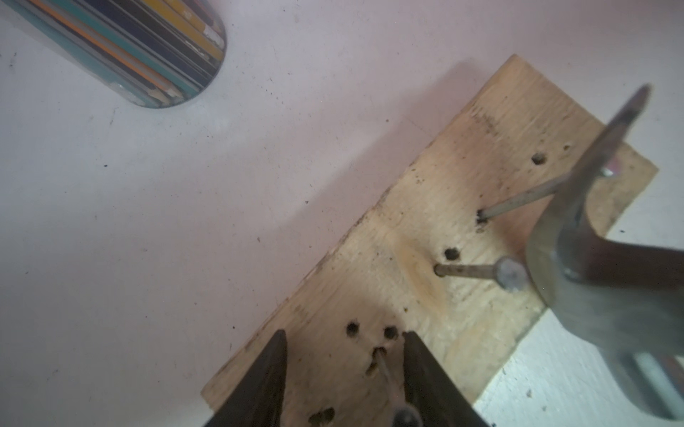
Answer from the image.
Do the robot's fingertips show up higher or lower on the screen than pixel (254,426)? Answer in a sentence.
The robot's fingertips are higher in the shot.
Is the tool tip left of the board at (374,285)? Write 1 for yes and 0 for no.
1
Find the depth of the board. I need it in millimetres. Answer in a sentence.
I'd estimate 107 mm.
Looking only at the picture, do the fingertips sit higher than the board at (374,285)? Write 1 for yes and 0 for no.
0.
